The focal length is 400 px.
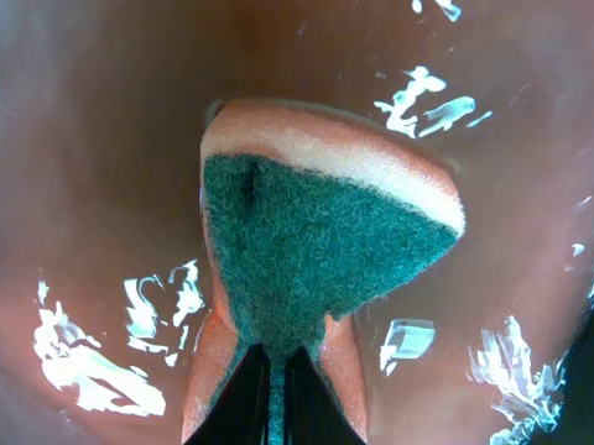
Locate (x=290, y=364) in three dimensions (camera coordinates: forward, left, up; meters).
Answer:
(0.083, 0.002, -0.029)

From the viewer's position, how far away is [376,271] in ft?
0.310

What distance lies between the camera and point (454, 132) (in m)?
0.093

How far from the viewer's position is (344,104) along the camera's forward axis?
9.1cm

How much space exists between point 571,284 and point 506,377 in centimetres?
3.3

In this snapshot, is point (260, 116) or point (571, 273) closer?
point (260, 116)

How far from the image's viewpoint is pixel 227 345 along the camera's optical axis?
0.327 feet

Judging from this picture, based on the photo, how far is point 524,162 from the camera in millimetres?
96

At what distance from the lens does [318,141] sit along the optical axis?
0.277 ft

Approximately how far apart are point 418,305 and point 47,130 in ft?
0.335

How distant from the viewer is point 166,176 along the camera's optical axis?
97mm

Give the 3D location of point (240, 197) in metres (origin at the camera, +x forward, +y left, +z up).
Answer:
(0.087, 0.012, 0.006)

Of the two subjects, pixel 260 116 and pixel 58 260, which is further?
pixel 58 260

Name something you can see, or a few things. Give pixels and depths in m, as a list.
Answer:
- sponge (312, 241): 0.089 m

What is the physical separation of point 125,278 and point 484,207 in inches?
3.74

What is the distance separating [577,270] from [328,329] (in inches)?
2.64

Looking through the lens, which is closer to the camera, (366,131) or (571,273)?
(366,131)

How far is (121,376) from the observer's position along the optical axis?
4.76 inches
